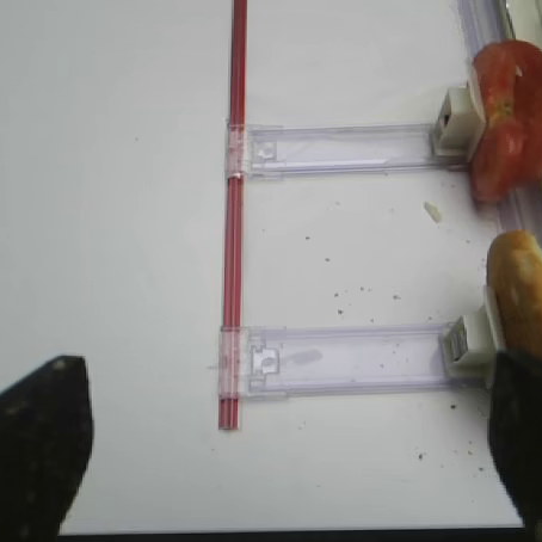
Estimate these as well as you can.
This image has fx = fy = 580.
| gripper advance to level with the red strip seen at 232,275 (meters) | 0.215 |
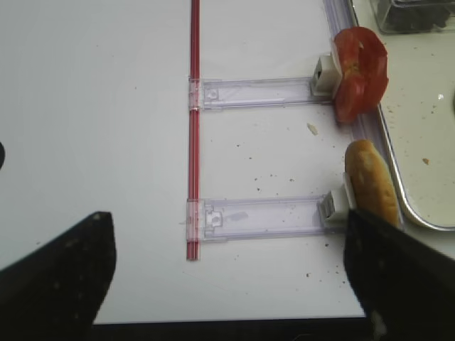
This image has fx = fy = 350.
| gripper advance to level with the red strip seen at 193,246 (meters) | 0.157 |
